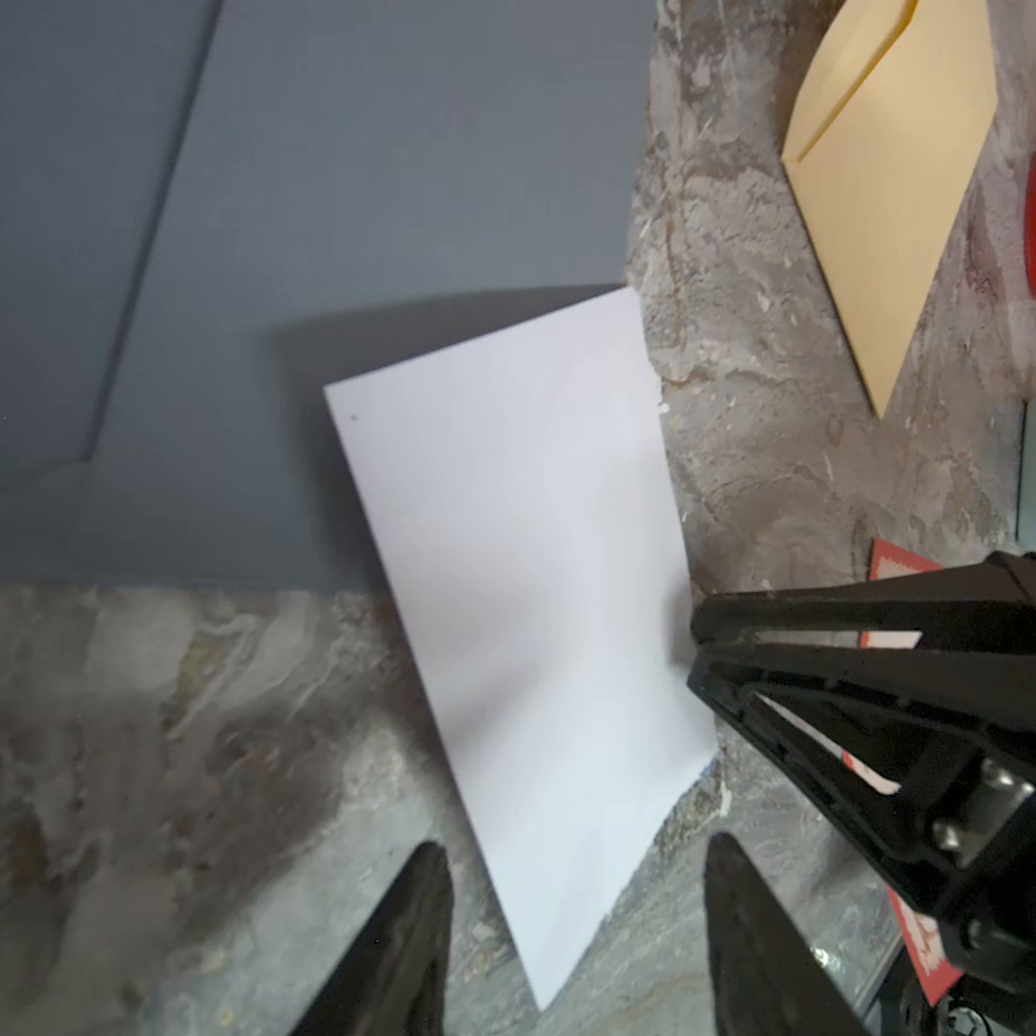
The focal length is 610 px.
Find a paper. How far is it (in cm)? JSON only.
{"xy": [502, 438], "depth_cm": 12.0}
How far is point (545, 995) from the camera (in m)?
0.143
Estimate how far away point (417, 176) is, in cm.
10.5
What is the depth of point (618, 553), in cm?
14.7
